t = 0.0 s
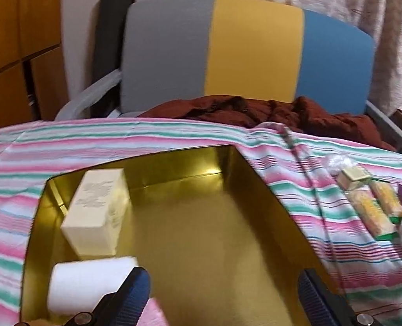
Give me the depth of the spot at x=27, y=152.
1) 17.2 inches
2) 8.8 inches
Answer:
1) 17.2 inches
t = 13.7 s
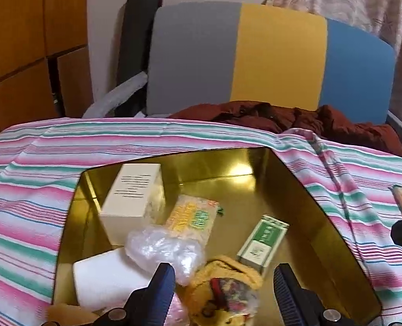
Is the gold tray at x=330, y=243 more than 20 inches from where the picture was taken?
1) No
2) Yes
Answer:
1) No
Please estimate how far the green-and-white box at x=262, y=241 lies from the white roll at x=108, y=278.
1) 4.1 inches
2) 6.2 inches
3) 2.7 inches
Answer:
2) 6.2 inches
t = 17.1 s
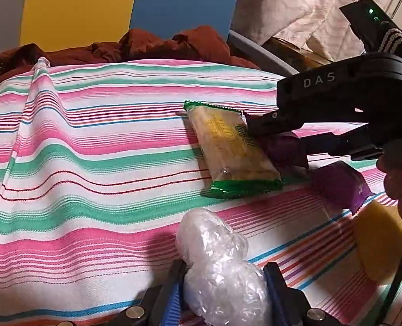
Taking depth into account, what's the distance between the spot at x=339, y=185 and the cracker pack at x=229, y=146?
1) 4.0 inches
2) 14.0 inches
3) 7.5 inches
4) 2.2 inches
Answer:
1) 4.0 inches
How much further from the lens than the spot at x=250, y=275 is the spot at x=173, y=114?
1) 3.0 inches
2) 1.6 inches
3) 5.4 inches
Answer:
3) 5.4 inches
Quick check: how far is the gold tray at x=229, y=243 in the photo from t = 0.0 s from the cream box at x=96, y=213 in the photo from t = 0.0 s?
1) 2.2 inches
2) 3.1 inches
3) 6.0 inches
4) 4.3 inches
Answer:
3) 6.0 inches
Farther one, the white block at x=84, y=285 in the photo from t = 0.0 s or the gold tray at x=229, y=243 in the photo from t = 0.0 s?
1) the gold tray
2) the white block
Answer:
1) the gold tray
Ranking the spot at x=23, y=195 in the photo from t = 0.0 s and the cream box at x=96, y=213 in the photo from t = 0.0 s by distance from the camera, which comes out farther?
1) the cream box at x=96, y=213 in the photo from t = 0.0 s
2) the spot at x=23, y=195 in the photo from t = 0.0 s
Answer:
2) the spot at x=23, y=195 in the photo from t = 0.0 s
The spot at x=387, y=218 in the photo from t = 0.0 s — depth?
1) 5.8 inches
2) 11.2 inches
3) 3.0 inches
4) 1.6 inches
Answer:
2) 11.2 inches
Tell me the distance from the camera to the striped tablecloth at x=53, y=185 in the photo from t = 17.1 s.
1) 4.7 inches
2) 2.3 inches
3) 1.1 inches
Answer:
1) 4.7 inches
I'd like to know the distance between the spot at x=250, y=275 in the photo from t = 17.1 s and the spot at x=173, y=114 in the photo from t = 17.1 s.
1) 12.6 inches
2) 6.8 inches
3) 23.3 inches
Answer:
2) 6.8 inches
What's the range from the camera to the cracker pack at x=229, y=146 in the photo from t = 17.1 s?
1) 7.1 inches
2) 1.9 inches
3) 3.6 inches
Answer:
1) 7.1 inches
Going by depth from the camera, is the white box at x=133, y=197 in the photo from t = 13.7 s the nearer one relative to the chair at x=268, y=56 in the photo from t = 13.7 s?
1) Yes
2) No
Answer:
1) Yes
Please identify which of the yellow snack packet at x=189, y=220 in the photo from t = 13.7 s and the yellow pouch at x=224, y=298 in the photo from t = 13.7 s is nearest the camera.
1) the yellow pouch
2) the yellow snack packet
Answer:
1) the yellow pouch
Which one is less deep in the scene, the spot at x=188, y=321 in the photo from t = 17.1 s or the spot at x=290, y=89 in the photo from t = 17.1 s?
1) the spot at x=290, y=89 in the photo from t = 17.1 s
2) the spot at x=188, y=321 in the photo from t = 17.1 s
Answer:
2) the spot at x=188, y=321 in the photo from t = 17.1 s
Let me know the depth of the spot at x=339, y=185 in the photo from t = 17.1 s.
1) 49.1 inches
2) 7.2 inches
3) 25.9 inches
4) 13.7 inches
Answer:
2) 7.2 inches
